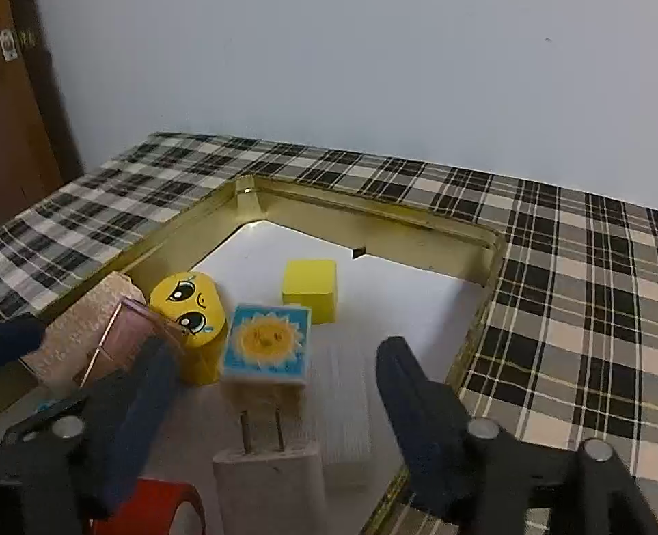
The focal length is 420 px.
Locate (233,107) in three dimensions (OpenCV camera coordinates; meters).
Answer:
(-0.118, -0.202, 0.495)

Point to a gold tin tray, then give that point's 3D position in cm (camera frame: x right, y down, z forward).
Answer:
(378,220), at (3.2, -3.0, 27.0)

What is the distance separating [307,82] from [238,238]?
0.219 m

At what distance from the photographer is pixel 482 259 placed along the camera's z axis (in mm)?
253

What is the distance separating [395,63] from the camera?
1.213 feet

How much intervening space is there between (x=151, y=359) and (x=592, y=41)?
384mm

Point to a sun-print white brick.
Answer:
[266, 344]

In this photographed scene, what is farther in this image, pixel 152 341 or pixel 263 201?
pixel 263 201

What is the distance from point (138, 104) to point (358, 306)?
529 millimetres

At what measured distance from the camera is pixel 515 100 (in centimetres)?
33.6

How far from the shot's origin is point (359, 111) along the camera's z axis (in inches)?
16.57

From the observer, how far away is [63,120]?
70.7cm

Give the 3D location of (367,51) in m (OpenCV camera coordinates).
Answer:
(0.043, -0.211, 0.376)

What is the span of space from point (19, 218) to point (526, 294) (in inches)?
20.14

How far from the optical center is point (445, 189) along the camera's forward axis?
36.8 centimetres

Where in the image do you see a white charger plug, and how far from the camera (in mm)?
(272, 500), 123 mm

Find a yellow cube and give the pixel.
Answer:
(309, 290)

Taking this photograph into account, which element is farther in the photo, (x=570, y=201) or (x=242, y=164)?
(x=242, y=164)

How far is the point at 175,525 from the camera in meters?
0.110

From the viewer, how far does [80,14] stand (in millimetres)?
512

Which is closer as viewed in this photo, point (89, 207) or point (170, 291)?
point (170, 291)

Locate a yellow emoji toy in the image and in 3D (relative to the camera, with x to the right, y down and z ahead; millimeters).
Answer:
(191,302), at (-73, 19, 217)
